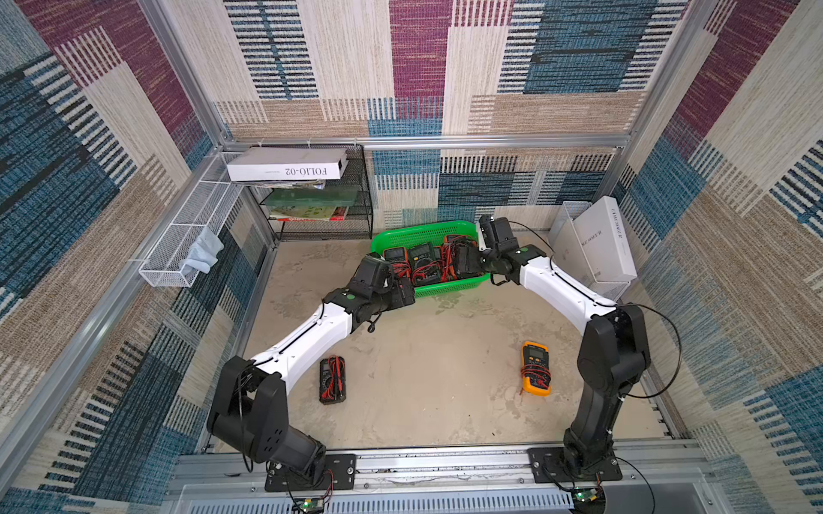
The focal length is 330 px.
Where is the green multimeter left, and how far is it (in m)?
(425, 271), 0.999 m
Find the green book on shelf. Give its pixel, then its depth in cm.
(298, 196), 101.0 cm
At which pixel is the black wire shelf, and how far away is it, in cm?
(341, 208), 106.6 cm
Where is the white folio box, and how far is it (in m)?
(291, 163), 0.822 m
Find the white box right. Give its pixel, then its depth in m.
(602, 229), 0.955 m
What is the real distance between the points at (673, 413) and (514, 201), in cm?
76.6
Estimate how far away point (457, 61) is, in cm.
80.0
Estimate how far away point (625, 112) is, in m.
0.914
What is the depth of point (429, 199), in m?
1.156
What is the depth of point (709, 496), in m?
0.720
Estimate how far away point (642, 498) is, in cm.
72.0
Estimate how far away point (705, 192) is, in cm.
73.9
